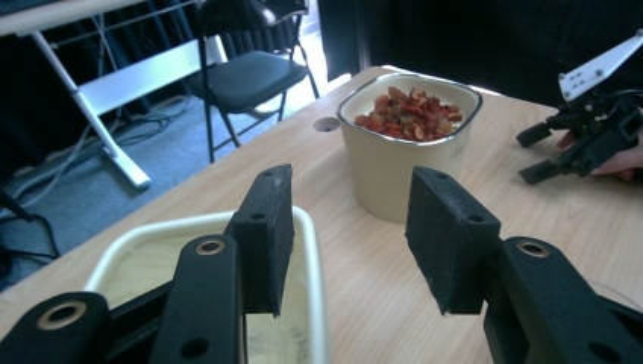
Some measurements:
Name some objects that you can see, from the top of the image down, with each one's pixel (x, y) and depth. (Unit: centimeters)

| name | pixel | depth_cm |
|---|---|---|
| black folding chair | [238, 85] | 118.1 |
| white desk | [99, 96] | 162.1 |
| beige container | [381, 167] | 36.4 |
| beige container | [143, 258] | 25.9 |

